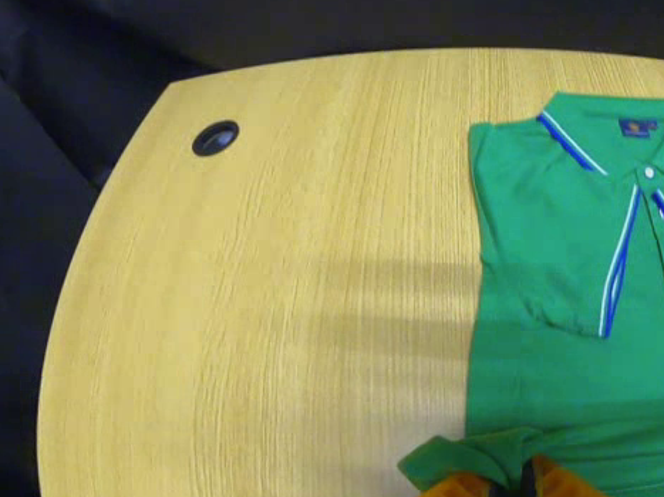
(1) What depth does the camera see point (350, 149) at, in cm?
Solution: 38.7 cm.
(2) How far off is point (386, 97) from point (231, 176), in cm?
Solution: 16.5 cm.
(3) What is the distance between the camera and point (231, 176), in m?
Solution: 0.413 m.
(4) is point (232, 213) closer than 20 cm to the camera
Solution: No.
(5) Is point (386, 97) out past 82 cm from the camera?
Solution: No.
